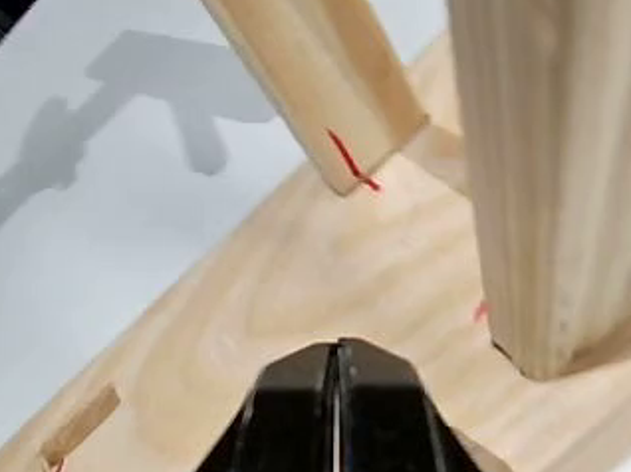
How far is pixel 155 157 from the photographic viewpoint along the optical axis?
0.339 m

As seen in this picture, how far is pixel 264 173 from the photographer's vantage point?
27.5cm

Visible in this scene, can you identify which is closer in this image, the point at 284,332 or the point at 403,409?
the point at 403,409

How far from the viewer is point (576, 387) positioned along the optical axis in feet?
0.461

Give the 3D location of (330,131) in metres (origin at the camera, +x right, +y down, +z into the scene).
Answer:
(0.005, -0.034, 0.205)

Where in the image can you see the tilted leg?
[604,66]

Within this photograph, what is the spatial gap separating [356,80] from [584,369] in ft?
0.374

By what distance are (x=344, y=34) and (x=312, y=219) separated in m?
0.060

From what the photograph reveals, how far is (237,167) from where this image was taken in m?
0.290

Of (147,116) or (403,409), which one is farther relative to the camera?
(147,116)

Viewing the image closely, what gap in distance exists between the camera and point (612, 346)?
0.466ft

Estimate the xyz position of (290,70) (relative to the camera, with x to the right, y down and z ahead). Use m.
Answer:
(-0.007, -0.051, 0.196)

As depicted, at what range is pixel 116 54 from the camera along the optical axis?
1.499 feet

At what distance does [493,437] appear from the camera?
142 mm

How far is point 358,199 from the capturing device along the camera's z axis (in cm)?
21.0

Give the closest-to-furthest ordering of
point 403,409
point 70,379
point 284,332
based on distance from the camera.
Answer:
1. point 403,409
2. point 284,332
3. point 70,379

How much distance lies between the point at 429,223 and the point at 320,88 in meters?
0.056

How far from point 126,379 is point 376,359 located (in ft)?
0.514

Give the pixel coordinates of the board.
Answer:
[239,336]
